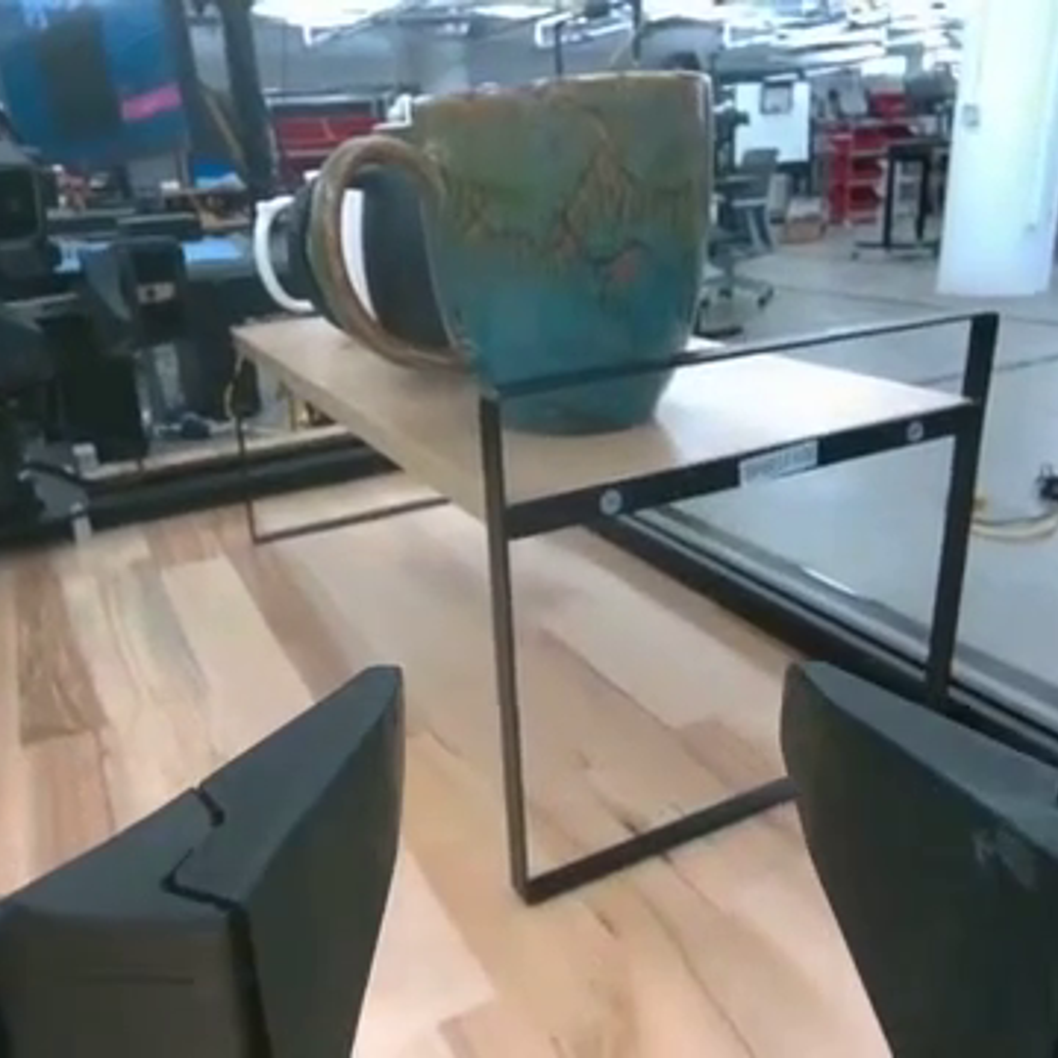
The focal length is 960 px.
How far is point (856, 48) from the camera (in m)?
4.91
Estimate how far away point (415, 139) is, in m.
0.31
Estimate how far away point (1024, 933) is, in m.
0.06
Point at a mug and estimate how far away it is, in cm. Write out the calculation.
Pixel: (553, 166)
Edges: (309, 264), (711, 208)
Apparent span = sqrt((711 - 309)**2 + (264 - 208)**2) = 406 px
Real span ~ 13.0 cm
Distance = focal length * real span / apparent span = 960 * 13.0 / 406 = 30.7 cm
